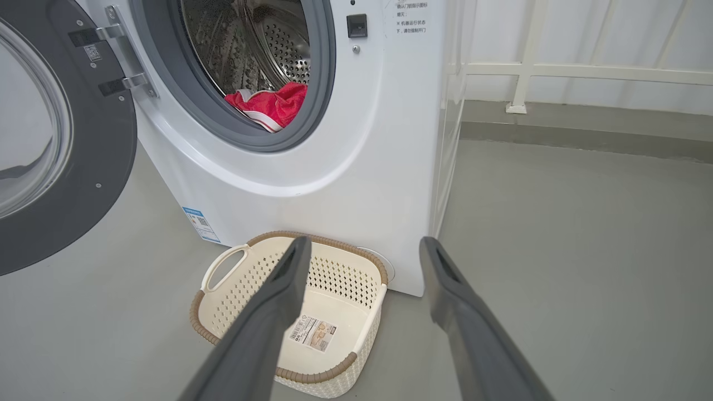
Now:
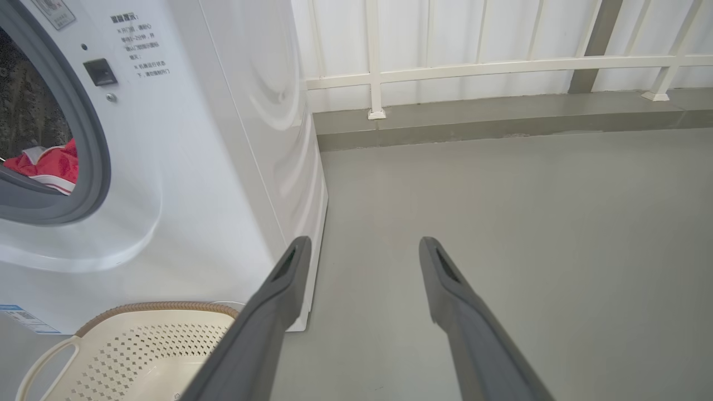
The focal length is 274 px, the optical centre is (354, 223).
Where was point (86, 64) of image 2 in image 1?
[348, 17]
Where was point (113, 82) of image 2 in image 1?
[364, 36]
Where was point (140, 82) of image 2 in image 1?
[394, 37]
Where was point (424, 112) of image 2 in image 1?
[573, 114]
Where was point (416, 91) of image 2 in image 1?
[565, 90]
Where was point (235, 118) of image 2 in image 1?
[448, 82]
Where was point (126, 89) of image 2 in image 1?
[374, 43]
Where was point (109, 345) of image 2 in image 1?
[264, 260]
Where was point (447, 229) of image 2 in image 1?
[583, 243]
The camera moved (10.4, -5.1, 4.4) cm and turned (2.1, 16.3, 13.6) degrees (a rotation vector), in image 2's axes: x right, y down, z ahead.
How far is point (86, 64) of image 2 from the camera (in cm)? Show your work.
Same point in image 1: (348, 17)
Lens distortion: too large to triangulate
Depth ≈ 23.8 cm
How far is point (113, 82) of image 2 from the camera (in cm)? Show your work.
Same point in image 1: (364, 36)
Lens distortion: too large to triangulate
Depth ≈ 24.7 cm
